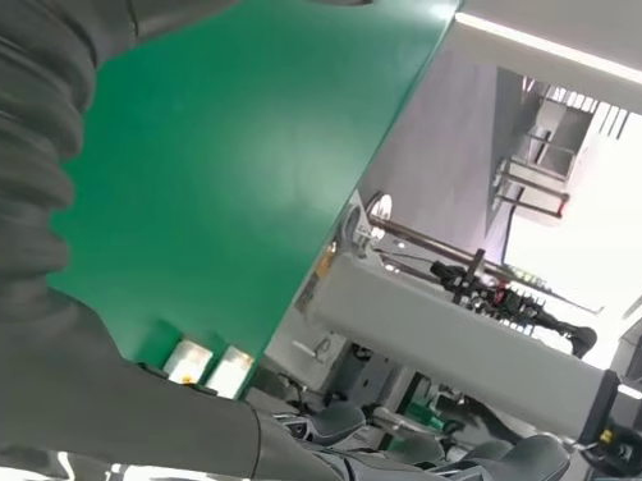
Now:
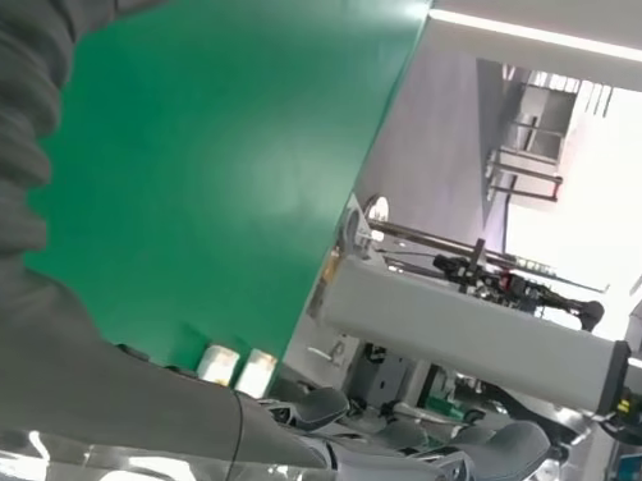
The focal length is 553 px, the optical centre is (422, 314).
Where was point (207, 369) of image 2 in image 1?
[176, 365]
